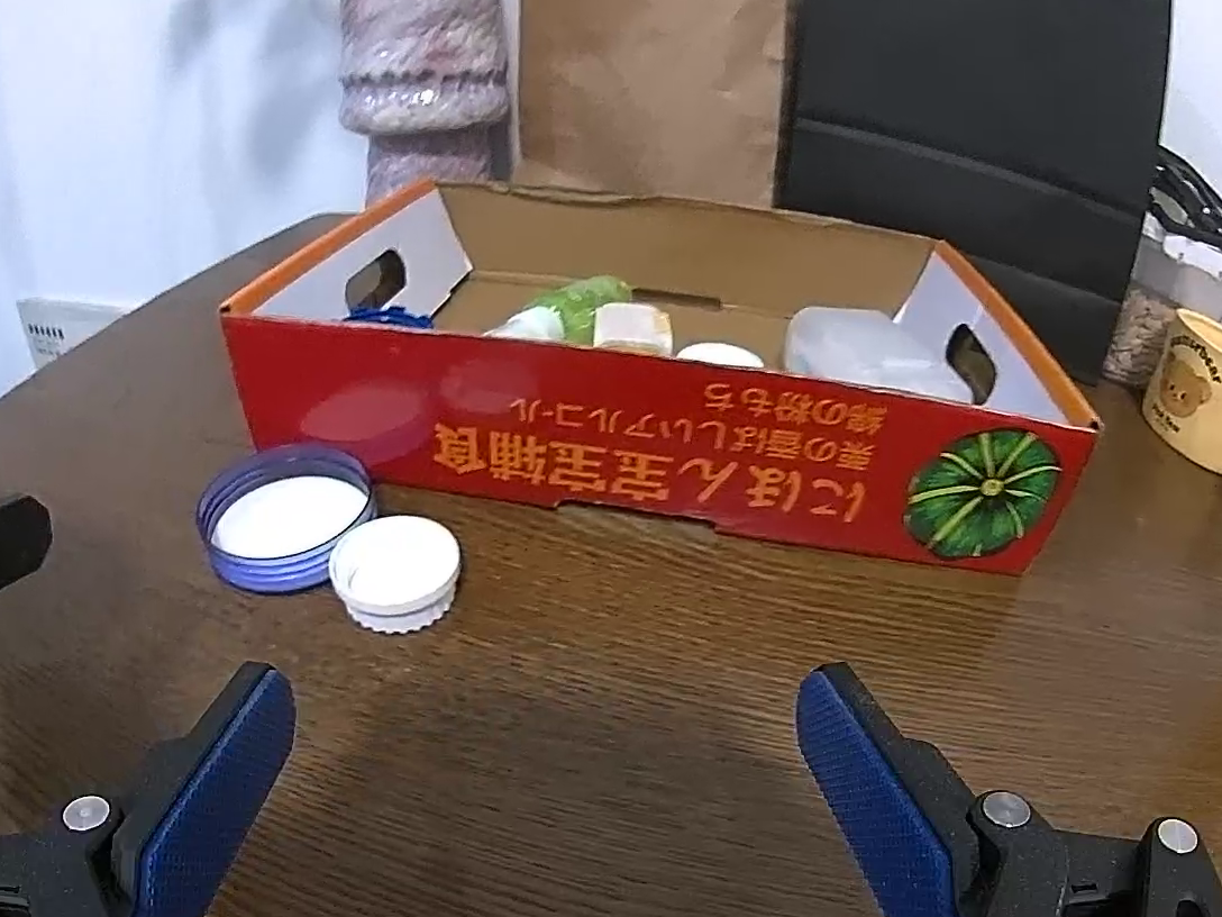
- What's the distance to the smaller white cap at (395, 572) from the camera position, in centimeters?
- around 20 cm
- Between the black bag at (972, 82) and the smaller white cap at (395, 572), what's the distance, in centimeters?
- around 42 cm
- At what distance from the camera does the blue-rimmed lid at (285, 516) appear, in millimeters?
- around 244 mm
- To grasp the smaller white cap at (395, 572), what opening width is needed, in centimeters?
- around 4 cm
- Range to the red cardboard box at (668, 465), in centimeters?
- around 23 cm
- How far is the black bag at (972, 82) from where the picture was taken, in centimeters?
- around 31 cm
